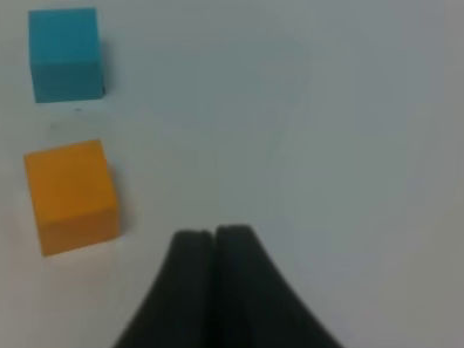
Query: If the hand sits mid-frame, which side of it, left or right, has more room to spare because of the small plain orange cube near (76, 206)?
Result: Right.
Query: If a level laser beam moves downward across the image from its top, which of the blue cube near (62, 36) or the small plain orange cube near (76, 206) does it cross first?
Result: The blue cube.
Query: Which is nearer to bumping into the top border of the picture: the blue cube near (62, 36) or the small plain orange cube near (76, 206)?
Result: The blue cube.
